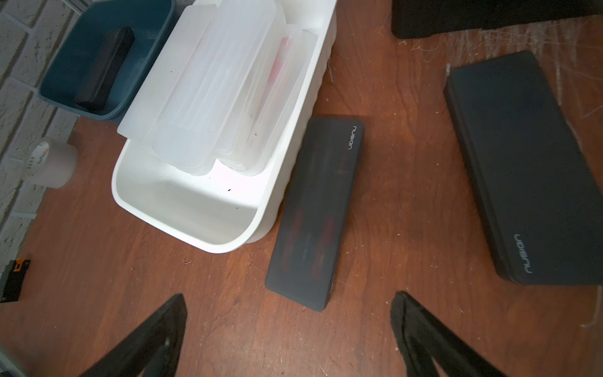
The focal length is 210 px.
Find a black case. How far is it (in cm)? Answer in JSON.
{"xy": [300, 274], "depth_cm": 21.7}
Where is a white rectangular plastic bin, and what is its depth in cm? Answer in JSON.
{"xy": [216, 210], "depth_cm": 29.6}
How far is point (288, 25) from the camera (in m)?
0.28
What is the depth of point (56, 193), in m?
0.45
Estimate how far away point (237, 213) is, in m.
0.28
